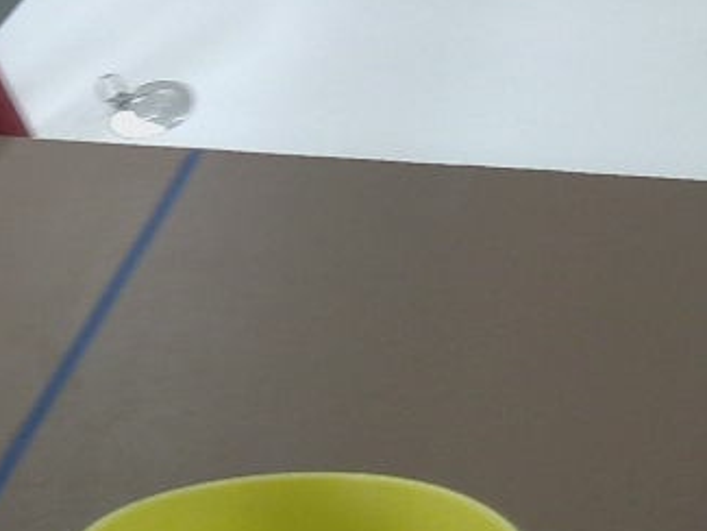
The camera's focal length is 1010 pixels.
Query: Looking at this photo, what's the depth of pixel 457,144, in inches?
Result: 25.0
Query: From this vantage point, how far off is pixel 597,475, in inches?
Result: 17.1
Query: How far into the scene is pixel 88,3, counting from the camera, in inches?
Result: 33.4
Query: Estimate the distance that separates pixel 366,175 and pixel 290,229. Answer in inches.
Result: 2.3
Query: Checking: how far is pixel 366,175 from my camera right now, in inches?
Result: 22.6
